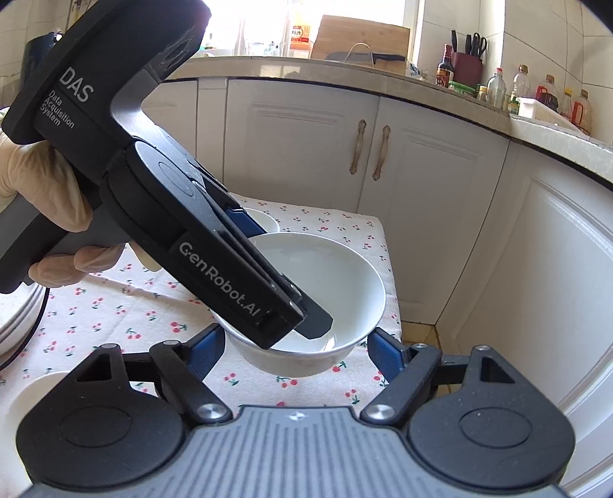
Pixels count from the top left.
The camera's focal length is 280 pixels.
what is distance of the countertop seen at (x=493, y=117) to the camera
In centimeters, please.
~48.6 centimeters.

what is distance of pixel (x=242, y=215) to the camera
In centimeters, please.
~19.0 centimeters.

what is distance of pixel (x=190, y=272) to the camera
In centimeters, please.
~7.4 centimeters.

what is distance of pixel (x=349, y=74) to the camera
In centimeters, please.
~50.9 centimeters.

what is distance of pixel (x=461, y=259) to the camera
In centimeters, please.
~76.0 centimeters.

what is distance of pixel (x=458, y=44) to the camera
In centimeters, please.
~72.3 centimeters.

